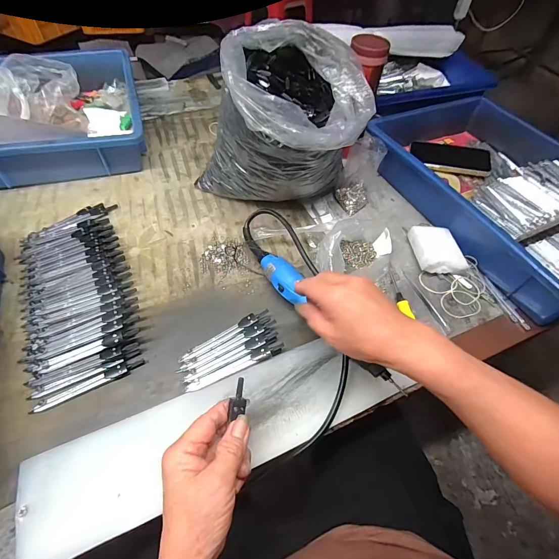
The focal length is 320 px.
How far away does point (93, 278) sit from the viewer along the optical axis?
1.313ft

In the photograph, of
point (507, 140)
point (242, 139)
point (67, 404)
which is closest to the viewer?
point (67, 404)

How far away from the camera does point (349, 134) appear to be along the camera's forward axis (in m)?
0.396

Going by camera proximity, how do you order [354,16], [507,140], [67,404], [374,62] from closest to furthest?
[67,404] → [374,62] → [507,140] → [354,16]

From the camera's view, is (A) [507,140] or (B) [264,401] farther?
(A) [507,140]

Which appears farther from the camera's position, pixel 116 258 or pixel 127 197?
pixel 127 197

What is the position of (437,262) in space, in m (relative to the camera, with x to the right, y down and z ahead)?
(0.220, -0.024, 0.448)

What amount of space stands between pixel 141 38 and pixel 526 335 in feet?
7.610

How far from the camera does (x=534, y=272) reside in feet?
1.287

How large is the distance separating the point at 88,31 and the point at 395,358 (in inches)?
86.03

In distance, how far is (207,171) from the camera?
0.514 metres

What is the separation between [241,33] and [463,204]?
36.0 cm

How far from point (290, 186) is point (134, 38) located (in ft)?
6.664

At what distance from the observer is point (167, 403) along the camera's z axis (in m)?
0.348

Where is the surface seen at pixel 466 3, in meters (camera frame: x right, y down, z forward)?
(0.841, -1.240, 1.448)

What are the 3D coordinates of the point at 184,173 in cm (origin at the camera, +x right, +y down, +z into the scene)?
(-16.7, -18.6, 56.6)

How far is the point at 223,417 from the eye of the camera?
0.276 m

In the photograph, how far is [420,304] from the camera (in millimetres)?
438

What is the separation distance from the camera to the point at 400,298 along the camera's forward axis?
43.5cm

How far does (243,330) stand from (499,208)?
0.446 metres

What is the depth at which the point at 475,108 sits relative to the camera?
0.641 metres

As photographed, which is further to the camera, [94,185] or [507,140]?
[507,140]

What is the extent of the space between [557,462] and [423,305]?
0.746 feet
